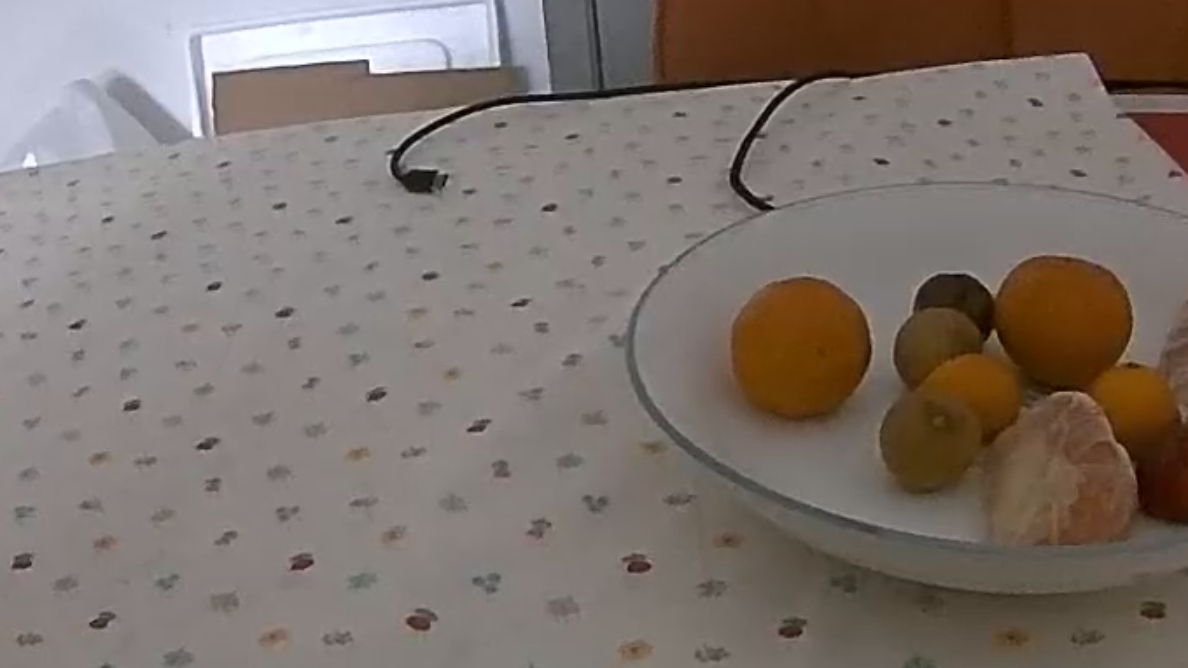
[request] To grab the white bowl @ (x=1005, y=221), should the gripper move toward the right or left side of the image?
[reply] right
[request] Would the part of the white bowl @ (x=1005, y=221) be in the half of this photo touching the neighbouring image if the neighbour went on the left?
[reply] no
